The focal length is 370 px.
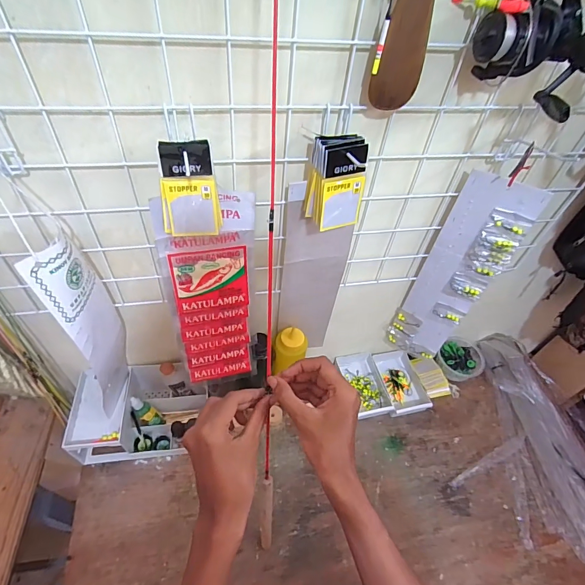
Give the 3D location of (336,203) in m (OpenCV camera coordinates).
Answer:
(0.049, -0.100, 0.415)

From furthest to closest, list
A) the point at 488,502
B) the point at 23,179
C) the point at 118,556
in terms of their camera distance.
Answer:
the point at 488,502 > the point at 118,556 > the point at 23,179

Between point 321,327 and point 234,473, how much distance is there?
40.0 centimetres

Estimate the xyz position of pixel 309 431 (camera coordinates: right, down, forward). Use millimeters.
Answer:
(17, 141, 374)

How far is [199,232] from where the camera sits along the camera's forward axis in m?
0.413

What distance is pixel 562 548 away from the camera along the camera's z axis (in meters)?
0.652

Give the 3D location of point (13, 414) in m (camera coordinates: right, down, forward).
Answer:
(-0.486, 0.212, 0.644)

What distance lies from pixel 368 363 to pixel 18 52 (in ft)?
2.521

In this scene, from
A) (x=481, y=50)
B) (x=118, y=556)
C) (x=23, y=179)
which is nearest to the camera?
(x=481, y=50)

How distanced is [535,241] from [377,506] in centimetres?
54.5

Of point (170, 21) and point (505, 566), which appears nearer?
point (170, 21)

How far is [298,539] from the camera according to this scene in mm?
632

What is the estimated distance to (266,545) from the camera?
61.2cm

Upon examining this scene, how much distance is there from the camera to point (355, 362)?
2.817 feet

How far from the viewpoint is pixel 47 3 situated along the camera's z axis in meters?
0.301

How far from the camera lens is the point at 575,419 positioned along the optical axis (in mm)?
845

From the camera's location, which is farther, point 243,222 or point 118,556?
point 118,556

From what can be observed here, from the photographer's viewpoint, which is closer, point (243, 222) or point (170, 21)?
point (170, 21)

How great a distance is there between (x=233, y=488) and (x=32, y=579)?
3.000ft

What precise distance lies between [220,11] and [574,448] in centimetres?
90.1

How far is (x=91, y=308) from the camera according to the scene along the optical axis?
0.473 m

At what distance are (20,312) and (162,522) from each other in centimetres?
41.1

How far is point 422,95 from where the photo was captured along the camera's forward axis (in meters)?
0.419
